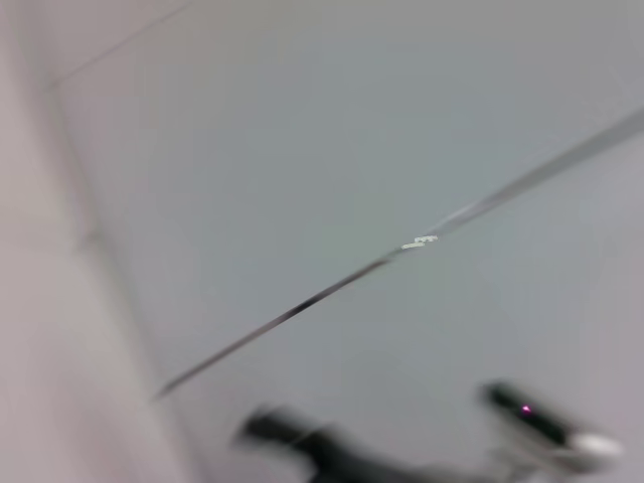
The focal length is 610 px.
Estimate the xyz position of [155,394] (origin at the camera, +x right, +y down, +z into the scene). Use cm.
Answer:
(-16.2, 15.3, 62.6)

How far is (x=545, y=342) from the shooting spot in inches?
22.43

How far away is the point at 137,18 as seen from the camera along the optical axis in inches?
25.63

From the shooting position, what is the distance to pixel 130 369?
0.624m

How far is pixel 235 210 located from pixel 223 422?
8.36 inches

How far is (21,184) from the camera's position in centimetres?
60.3

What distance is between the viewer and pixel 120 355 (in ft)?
2.032

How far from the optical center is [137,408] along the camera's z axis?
1.960 ft

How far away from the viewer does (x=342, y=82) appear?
0.612m

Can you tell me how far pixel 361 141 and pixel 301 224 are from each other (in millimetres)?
102

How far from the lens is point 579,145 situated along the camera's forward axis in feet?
1.888

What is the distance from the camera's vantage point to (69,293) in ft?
1.935

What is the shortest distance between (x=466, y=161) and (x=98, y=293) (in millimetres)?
397

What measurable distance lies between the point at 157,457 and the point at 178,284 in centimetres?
16.7

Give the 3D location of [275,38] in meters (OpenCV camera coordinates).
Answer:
(-0.041, -0.209, 0.625)

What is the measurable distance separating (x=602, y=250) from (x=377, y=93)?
0.257 m

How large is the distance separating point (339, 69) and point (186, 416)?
0.380m

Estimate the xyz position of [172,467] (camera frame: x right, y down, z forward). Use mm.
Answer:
(-139, 218, 603)
